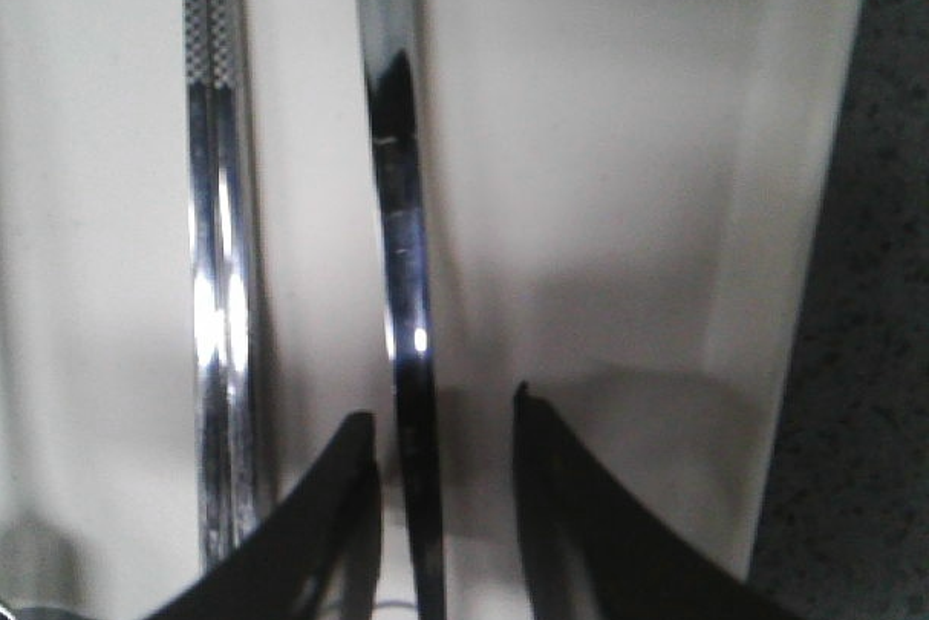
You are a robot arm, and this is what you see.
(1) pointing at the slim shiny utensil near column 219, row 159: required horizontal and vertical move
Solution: Move 1.5 inches left and 1.7 inches up.
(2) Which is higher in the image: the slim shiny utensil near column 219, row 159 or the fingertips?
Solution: The slim shiny utensil near column 219, row 159 is higher in the image.
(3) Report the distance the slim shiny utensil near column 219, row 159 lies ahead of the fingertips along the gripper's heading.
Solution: That'd be 0.8 inches.
